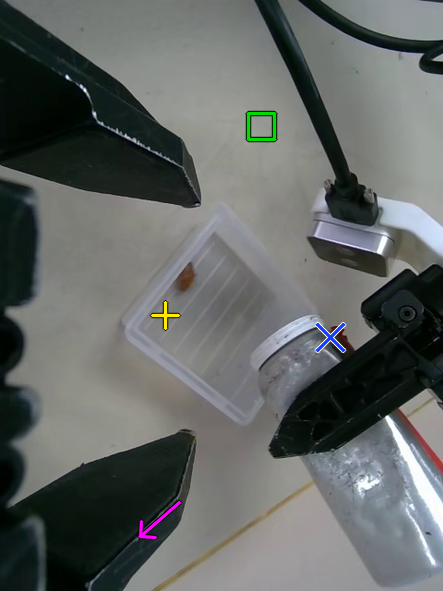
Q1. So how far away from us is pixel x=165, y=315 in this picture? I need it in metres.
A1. 0.245

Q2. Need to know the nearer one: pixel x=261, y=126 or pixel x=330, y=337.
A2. pixel x=330, y=337

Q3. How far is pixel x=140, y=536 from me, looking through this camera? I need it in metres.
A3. 0.066

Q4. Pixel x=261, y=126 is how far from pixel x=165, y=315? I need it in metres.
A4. 0.147

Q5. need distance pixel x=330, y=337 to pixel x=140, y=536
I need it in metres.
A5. 0.130

